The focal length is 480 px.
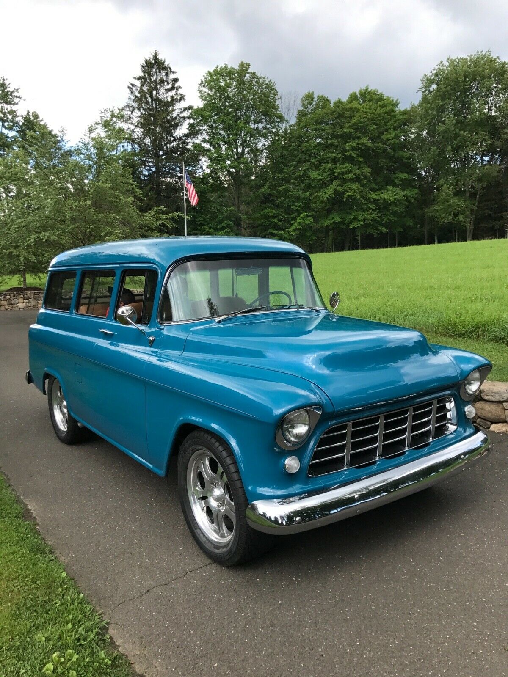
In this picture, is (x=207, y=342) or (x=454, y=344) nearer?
(x=207, y=342)

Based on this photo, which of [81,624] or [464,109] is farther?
[464,109]

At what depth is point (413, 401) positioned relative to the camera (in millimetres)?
2920

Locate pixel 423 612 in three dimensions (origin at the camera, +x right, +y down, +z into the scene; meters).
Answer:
(0.84, 1.37, 2.39)

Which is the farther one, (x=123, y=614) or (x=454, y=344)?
(x=454, y=344)

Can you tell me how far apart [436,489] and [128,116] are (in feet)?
151

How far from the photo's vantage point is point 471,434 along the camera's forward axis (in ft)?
10.7

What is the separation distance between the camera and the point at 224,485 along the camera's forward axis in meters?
2.86

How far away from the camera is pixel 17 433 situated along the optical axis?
18.1 feet

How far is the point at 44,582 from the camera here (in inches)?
106

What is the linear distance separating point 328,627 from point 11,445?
4095 mm

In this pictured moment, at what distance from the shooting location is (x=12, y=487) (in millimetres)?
4078

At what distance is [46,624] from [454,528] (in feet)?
8.10

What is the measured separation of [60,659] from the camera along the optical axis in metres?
2.10

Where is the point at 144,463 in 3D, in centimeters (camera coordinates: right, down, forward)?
(-79, 91, 346)

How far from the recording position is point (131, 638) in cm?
231

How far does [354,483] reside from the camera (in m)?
2.57

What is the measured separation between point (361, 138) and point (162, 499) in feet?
166

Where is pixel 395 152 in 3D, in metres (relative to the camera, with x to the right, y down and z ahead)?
(15.09, -19.87, 51.06)

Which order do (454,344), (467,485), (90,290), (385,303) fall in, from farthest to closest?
1. (385,303)
2. (454,344)
3. (90,290)
4. (467,485)

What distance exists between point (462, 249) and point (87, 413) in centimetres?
2379

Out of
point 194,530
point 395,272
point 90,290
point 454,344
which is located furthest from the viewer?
point 395,272

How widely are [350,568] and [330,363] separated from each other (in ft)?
3.92
